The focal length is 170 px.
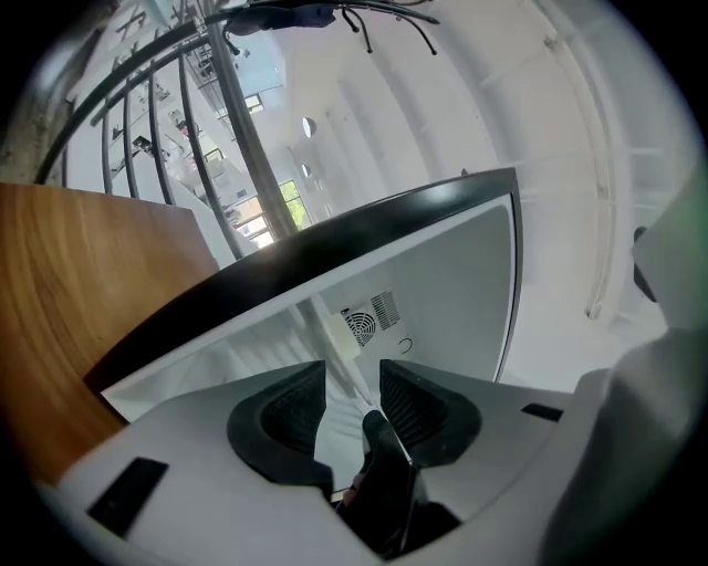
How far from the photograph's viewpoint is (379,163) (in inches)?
179.06

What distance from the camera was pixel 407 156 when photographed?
3.697 m

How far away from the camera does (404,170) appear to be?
4.088 m
